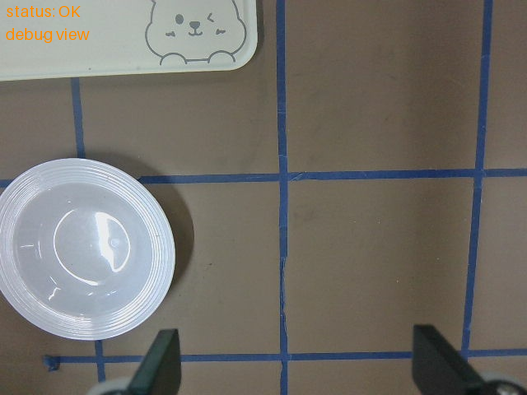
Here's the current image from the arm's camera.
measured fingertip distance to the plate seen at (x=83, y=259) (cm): 40.3
